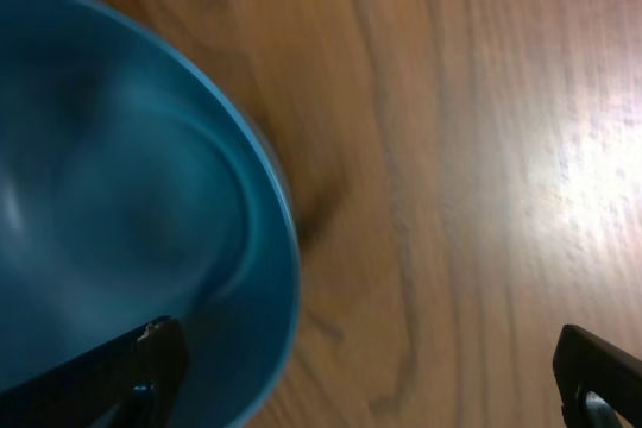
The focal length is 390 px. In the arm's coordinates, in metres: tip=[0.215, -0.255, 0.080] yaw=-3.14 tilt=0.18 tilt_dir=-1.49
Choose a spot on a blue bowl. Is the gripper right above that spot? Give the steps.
Blue bowl: pixel (143, 227)
Spot straight below the gripper: (368, 237)
Gap right in the picture: about -0.109 m
Gap up in the picture: about 0.004 m
Picture right, in the arm's axes = (cos(yaw), sin(yaw)) = (cos(-3.14), sin(-3.14)) = (-1.000, -0.002)
Picture up, in the arm's axes = (-sin(yaw), cos(yaw)) = (0.002, -1.000)
Move = gap right * picture right + gap up * picture up = -0.109 * (-1.000, -0.002) + 0.004 * (0.002, -1.000) = (0.109, -0.004) m
Goal = tip + move = (0.215, -0.255) + (0.109, -0.004) = (0.324, -0.259) m
Distance to move = sqrt(0.109^2 + (-0.004)^2) = 0.109 m
Lined up (within 0.02 m)? 0.109 >= 0.02, so no
